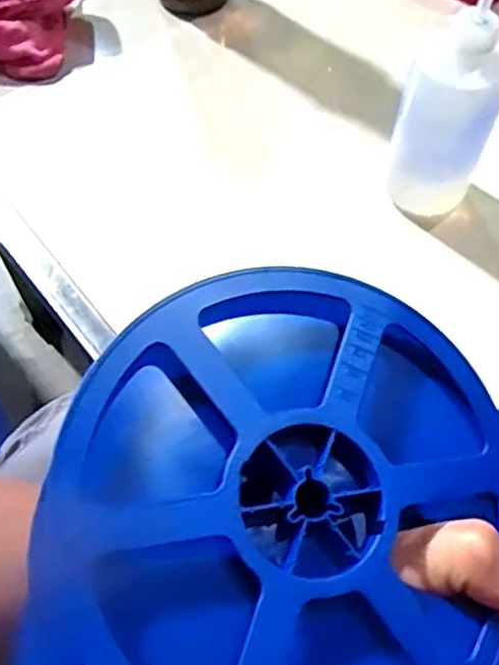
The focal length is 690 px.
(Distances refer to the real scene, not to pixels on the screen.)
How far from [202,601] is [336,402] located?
8.2cm

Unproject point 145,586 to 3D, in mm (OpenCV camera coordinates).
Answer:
(-33, 81, 219)

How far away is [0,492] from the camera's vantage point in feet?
1.142

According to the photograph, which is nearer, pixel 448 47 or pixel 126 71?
pixel 448 47

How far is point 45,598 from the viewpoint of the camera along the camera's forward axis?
22.2 centimetres

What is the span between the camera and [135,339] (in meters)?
0.239

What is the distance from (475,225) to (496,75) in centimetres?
13.6

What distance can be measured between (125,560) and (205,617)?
0.031 metres

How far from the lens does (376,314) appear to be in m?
0.269

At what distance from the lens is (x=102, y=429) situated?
22.9cm

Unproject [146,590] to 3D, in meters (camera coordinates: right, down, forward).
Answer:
(-0.033, 0.082, 0.219)

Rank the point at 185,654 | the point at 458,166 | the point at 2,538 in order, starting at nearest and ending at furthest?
1. the point at 185,654
2. the point at 2,538
3. the point at 458,166

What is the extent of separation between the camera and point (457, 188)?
57.2 cm

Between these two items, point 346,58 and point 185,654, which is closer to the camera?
point 185,654

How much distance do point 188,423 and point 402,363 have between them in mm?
90

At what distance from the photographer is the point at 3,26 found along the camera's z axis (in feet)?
2.143

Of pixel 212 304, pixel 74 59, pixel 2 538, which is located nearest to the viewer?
pixel 212 304

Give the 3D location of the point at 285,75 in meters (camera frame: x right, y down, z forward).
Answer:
(0.037, -0.263, 0.706)

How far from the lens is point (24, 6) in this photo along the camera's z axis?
0.654m

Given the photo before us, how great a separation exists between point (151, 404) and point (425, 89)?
1.158ft

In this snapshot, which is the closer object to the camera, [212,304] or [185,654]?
[185,654]

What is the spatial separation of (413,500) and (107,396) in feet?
0.377

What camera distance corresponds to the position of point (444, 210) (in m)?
0.577
